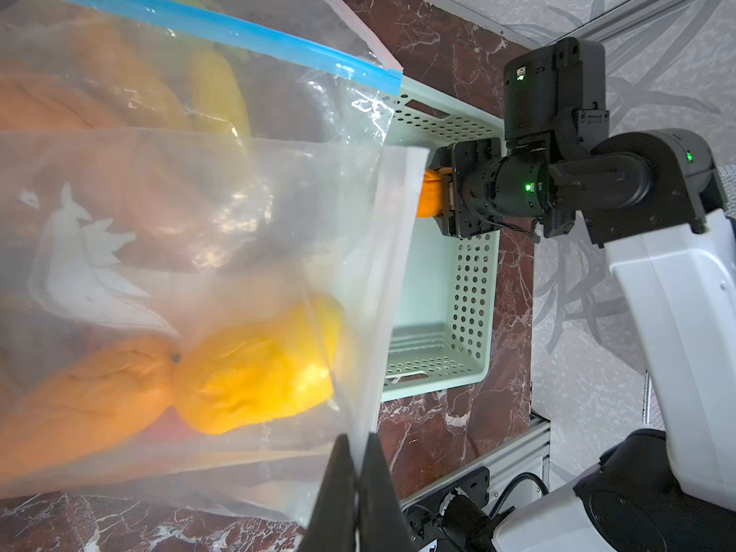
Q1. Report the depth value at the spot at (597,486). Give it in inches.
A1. roughly 10.7 in

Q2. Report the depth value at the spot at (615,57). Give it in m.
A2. roughly 0.565 m

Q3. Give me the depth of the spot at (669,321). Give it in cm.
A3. roughly 21.4 cm

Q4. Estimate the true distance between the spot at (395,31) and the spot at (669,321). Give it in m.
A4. roughly 0.435 m

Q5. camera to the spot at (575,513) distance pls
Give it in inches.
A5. roughly 12.5 in

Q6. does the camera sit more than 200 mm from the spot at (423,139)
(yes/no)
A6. yes

